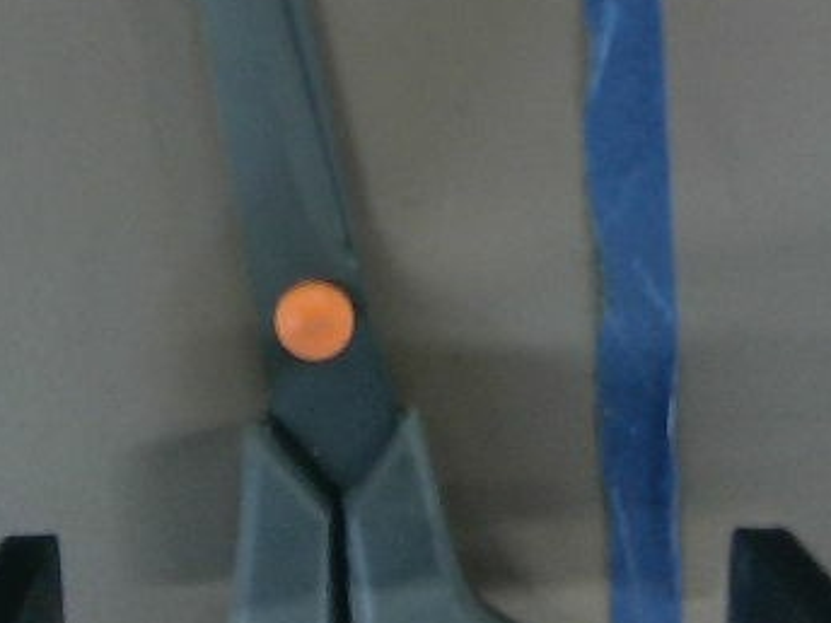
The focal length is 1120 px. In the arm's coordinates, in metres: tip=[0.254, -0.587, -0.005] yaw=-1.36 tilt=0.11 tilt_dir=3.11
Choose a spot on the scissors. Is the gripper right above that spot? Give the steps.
Scissors: pixel (356, 609)
Spot straight below the gripper: (387, 561)
Error right in the image: about -0.005 m
Error up in the image: about 0.000 m
Image right, in the arm's axes = (cos(yaw), sin(yaw)) = (cos(-1.36), sin(-1.36)) = (0.209, -0.978)
Image up, in the arm's axes = (-sin(yaw), cos(yaw)) = (0.978, 0.209)
Move = error right * image right + error up * image up = -0.005 * (0.209, -0.978) + 0.000 * (0.978, 0.209) = (-0.001, 0.005) m
Goal = tip + move = (0.254, -0.587) + (-0.001, 0.005) = (0.253, -0.582) m
Distance to move = sqrt((-0.001)^2 + 0.005^2) = 0.005 m
Lined up (within 0.02 m)? 0.005 < 0.02, so yes
